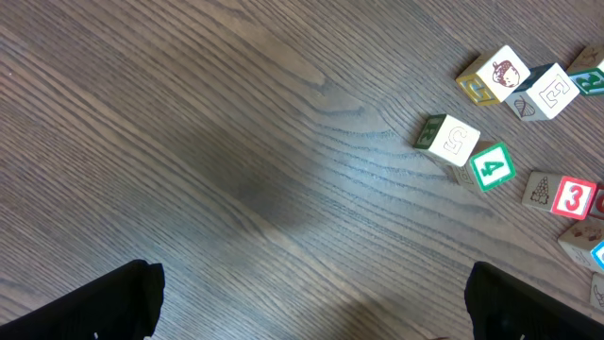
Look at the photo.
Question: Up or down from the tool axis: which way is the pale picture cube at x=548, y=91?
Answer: up

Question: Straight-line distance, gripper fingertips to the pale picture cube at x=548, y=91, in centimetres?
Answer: approx 24.3 cm

